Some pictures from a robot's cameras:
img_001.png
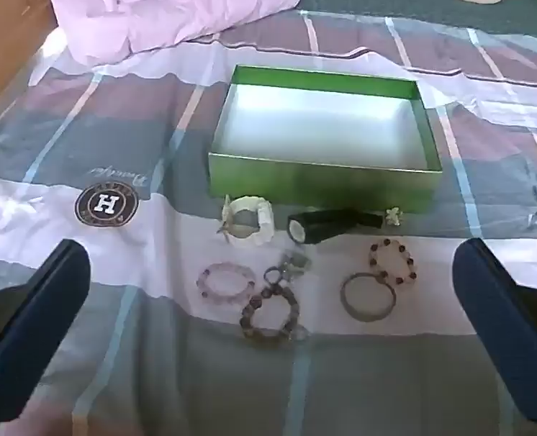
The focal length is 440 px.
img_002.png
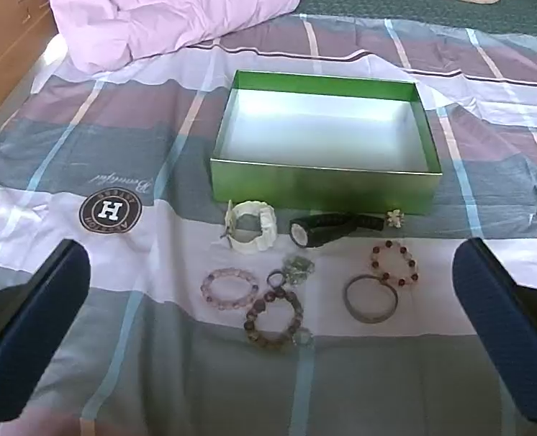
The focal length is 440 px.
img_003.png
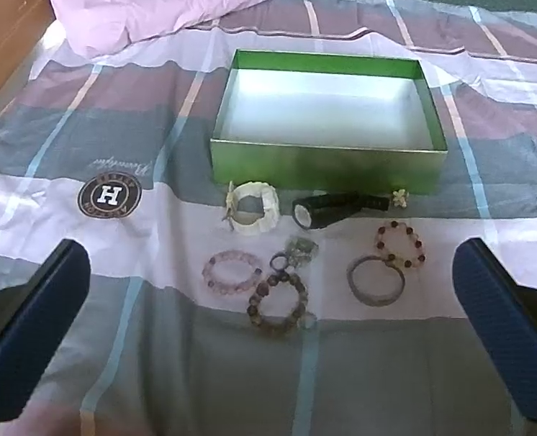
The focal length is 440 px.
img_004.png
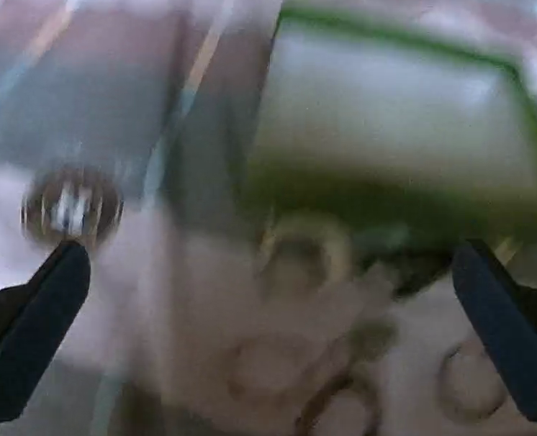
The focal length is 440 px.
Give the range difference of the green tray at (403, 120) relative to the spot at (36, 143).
~3.1 in.
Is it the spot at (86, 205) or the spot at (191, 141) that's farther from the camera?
The spot at (191, 141).
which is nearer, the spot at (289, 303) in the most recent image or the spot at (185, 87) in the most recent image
The spot at (289, 303) in the most recent image.
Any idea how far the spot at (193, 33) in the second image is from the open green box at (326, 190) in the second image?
~18.3 in.
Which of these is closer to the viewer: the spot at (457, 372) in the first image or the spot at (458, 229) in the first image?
The spot at (457, 372) in the first image.
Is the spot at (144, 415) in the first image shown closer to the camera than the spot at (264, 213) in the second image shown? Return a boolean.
True
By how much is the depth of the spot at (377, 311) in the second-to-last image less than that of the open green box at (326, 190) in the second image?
3.5 in.
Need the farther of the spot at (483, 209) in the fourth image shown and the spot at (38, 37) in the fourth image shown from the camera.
The spot at (38, 37) in the fourth image shown.
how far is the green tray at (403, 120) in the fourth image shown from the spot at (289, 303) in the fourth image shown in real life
~9.0 in.
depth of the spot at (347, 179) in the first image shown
~19.8 in.
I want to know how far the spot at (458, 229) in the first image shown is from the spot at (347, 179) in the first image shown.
~6.3 in.
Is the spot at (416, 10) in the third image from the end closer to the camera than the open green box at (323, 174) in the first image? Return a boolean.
False
